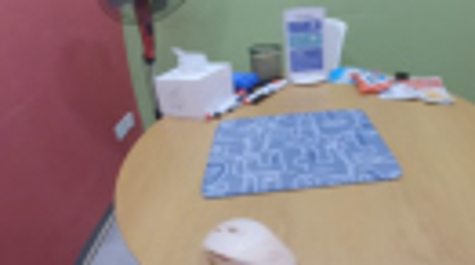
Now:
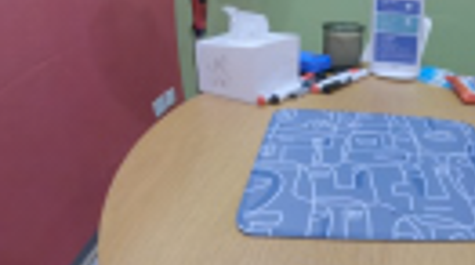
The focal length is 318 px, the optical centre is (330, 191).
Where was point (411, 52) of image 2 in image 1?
[319, 61]
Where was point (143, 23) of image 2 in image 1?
[99, 57]
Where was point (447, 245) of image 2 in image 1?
[328, 188]
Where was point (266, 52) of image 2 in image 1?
[207, 81]
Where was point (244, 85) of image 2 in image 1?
[195, 106]
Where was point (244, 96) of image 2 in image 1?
[196, 114]
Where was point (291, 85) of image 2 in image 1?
[229, 101]
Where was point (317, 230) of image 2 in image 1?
[248, 190]
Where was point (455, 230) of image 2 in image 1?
[334, 179]
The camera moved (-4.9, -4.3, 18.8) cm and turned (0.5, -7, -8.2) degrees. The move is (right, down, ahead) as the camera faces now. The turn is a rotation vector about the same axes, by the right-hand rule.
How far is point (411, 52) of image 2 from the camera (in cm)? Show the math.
Same point in image 1: (319, 61)
Lens distortion: too large to triangulate
Depth by eye ≈ 58.4 cm
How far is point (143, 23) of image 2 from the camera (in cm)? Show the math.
Same point in image 1: (99, 57)
Lens distortion: too large to triangulate
Depth by eye ≈ 111.7 cm
